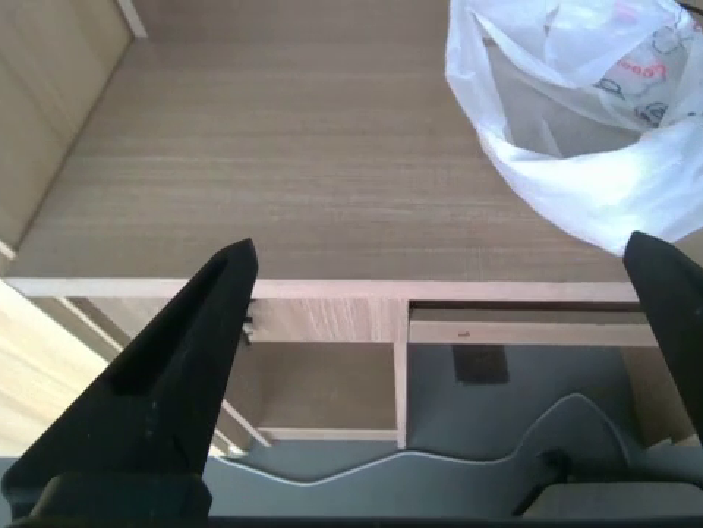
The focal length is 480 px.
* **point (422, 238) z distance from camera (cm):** 39.3
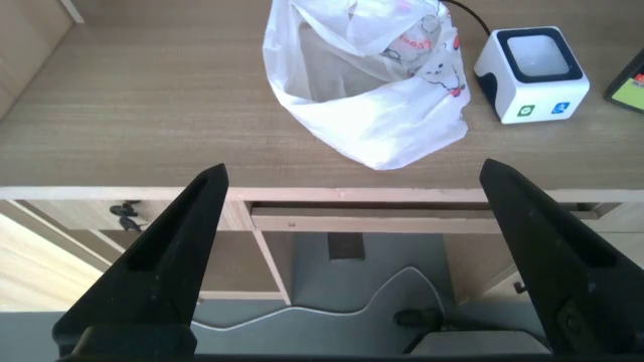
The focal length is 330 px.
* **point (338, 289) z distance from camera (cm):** 101.6
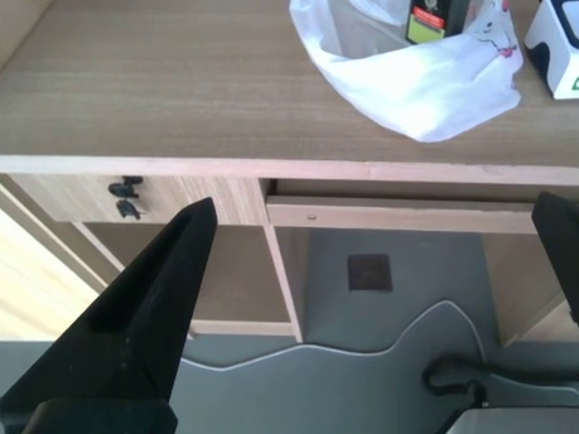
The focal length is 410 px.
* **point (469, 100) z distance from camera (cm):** 39.8
